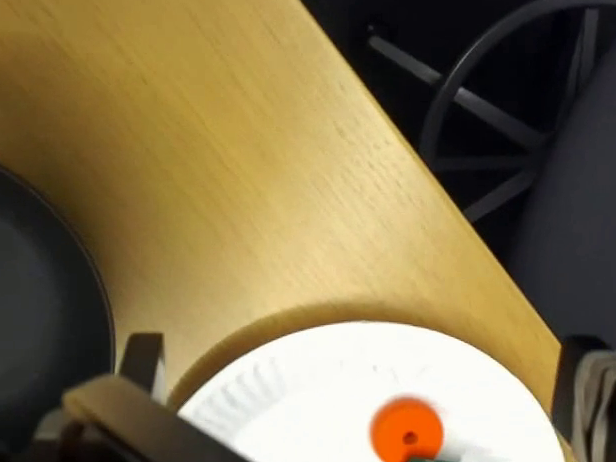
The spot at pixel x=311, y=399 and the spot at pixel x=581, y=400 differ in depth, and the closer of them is the spot at pixel x=581, y=400.
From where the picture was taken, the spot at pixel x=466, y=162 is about 125 centimetres away.
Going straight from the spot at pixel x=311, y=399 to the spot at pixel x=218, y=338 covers 6 centimetres.
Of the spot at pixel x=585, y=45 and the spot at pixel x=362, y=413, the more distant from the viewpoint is the spot at pixel x=585, y=45.
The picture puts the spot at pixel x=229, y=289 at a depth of 35 centimetres.
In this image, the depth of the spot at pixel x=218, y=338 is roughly 36 centimetres.
